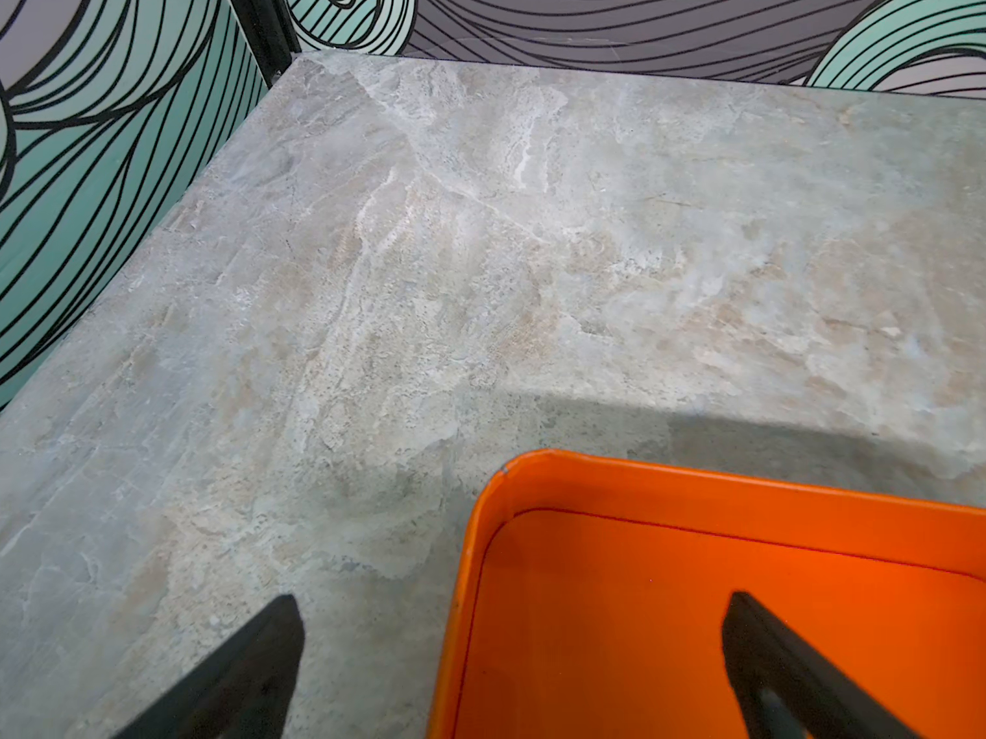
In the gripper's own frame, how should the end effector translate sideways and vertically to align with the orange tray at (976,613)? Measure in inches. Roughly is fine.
Go 6 in right and 2 in down.
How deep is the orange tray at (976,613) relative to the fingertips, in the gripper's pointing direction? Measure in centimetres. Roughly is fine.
Something like 3 cm.
